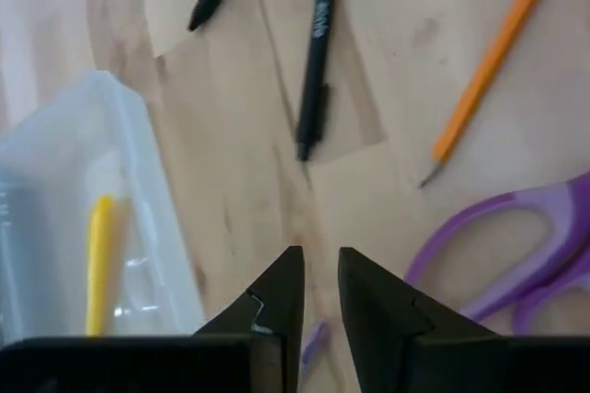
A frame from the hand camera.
Taking image rows numbered from the bottom, is the row of the orange pencil located at <465, 108> minus the row of the purple-handled scissors located at <582, 260> positive or negative? Answer: positive
If the photo were cut vertically halfway between the yellow highlighter located at <102, 214> and the purple-handled scissors located at <582, 260>, would the purple-handled scissors located at <582, 260> be on the right or left piece? Answer: right
If objects are stored in an array ordered by image column, with index 0 at the left, which gets the last index: the black pen located at <315, 91> or the yellow highlighter located at <102, 214>? Answer: the black pen
Comparing closeness to the camera, which of these claims is a mistake: the yellow highlighter located at <102, 214> is nearer or the purple-handled scissors located at <582, 260> is nearer? Answer: the yellow highlighter is nearer
Dragging the mouse pointer from the orange pencil located at <465, 108> to the black pen located at <315, 91> in this image, which way would it move, right or left? Answer: left
In the camera's view, shifting the gripper which way, left or right, would narrow the sideways gap to the purple-handled scissors located at <582, 260>? Answer: right
